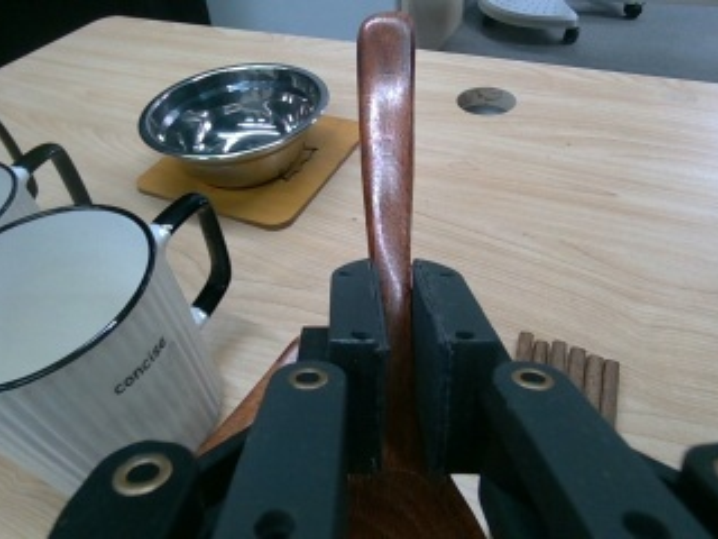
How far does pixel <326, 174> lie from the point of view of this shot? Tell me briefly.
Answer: I'd say 35.7 centimeters.
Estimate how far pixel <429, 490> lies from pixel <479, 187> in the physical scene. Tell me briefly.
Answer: Straight line: 28.2 centimeters.
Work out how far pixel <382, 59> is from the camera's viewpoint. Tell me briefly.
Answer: Roughly 11.5 centimeters from the viewpoint.
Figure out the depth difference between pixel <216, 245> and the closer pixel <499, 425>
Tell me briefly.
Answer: Approximately 17.3 centimeters.
